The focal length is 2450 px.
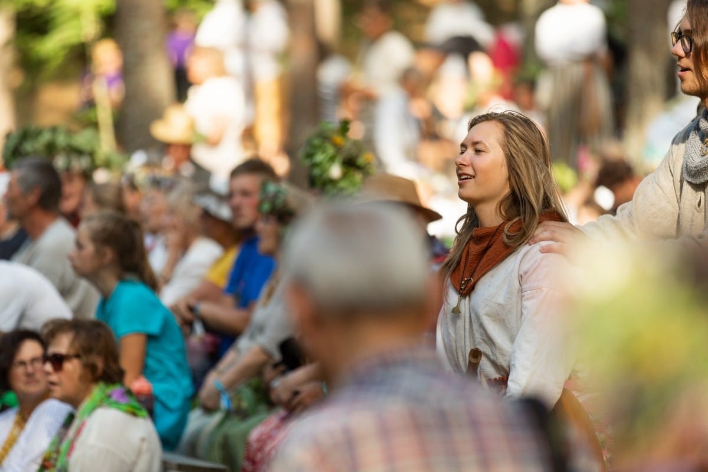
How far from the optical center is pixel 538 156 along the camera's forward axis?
28.5ft

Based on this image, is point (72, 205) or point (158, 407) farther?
point (72, 205)

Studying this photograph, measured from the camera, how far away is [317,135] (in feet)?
48.0

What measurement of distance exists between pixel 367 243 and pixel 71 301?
11.5m

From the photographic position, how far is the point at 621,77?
2711cm

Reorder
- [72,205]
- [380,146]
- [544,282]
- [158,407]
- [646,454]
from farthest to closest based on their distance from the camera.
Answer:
[380,146] > [72,205] > [158,407] > [544,282] > [646,454]

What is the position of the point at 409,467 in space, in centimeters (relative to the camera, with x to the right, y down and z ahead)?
(10, 41, 432)

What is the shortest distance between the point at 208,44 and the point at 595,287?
2566 centimetres

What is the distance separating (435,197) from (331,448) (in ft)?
52.9

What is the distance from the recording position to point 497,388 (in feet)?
26.9

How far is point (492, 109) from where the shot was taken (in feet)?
31.2

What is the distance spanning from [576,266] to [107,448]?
5.59 metres

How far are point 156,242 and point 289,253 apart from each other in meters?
14.8

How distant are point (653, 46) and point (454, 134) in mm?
2450

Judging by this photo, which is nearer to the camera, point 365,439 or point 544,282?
point 365,439

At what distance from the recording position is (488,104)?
25156mm

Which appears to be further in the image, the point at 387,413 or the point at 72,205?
the point at 72,205

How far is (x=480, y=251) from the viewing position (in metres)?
8.53

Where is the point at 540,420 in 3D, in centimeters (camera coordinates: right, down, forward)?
(35, 34, 458)

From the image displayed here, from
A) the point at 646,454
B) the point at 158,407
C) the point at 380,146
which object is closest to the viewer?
the point at 646,454

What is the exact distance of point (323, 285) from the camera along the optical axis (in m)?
4.52

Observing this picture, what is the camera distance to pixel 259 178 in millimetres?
15367

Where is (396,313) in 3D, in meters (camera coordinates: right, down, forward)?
(0.08, 0.15, 4.57)
